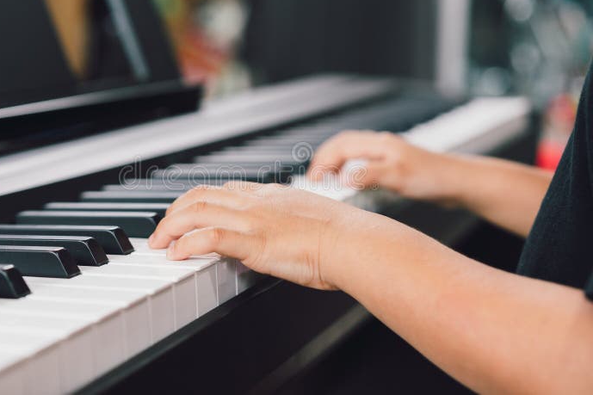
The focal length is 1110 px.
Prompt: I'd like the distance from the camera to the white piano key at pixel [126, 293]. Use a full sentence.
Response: In this image, the depth of the white piano key at pixel [126, 293] is roughly 0.496 m.

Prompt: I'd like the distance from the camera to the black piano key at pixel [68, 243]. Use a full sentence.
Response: In this image, the depth of the black piano key at pixel [68, 243] is roughly 0.540 m.

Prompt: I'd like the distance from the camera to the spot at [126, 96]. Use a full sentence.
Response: In this image, the depth of the spot at [126, 96] is roughly 0.794 m.

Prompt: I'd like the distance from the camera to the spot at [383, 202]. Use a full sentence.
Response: In this image, the depth of the spot at [383, 202] is roughly 0.729 m.

